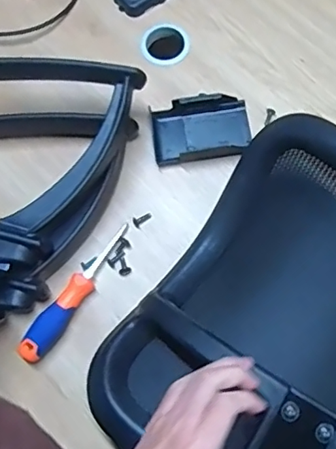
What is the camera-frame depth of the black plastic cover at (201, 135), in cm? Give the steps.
Edge pixels: (152, 135), (248, 120)
Physical size across the line of sight: about 12.8 cm
Size in the image = sqrt((248 - 152)^2 + (135 - 120)^2) = 97 px
Focal length: about 510 px
Distance from the camera = focal length * physical size / size in the image = 510 * 12.8 / 97 = 67.3 cm
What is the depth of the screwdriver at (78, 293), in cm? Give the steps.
Edge pixels: (127, 223), (24, 361)
Physical size across the line of sight: about 20.0 cm
Size in the image = sqrt((127 - 24)^2 + (361 - 223)^2) = 172 px
Distance from the camera = focal length * physical size / size in the image = 510 * 20.0 / 172 = 59.3 cm
